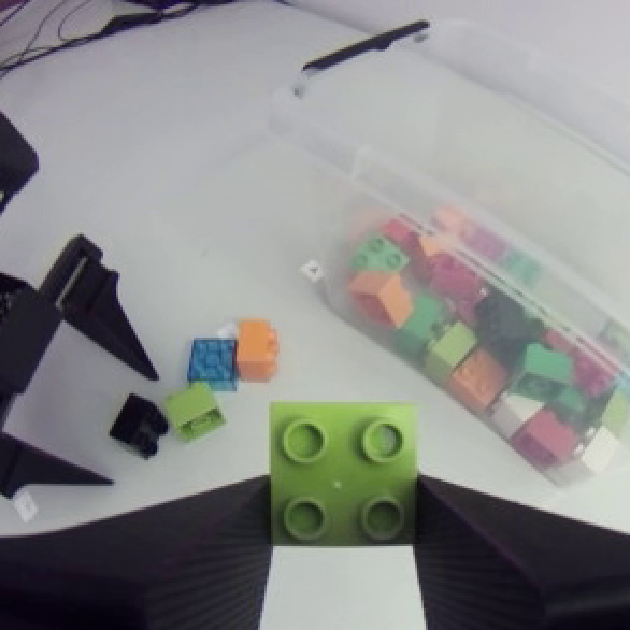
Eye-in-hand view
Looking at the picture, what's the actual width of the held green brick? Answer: A grasp on the held green brick requires a jaw opening of about 0.030m.
